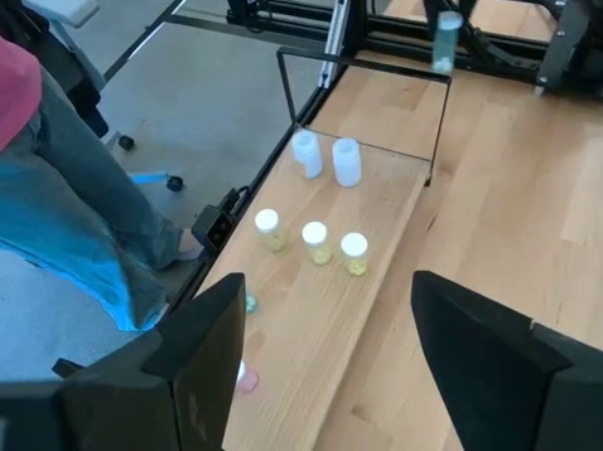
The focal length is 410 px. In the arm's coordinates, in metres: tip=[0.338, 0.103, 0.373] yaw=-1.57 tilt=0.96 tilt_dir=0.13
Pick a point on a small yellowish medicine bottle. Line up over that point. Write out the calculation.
Small yellowish medicine bottle: at (274, 237)
Where the gripper would land: (371, 438)
Offset right in the image ≈ -0.090 m
Offset up in the image ≈ 0.203 m
Image right, in the arm's axes = (cos(yaw), sin(yaw)) = (cos(-1.57), sin(-1.57)) = (0.001, -1.000)
Image up, in the arm's axes = (-sin(yaw), cos(yaw)) = (1.000, 0.001)
Move = offset right × image right + offset up × image up = -0.090 × (0.001, -1.000) + 0.203 × (1.000, 0.001) = (0.203, 0.090) m
Goal = tip + move = (0.338, 0.103) + (0.203, 0.090) = (0.541, 0.193) m
Length of the move = √(0.203² + 0.090²) = 0.222 m
Lined up to begin with (within 0.02 m)? 0.222 ≥ 0.02, so no
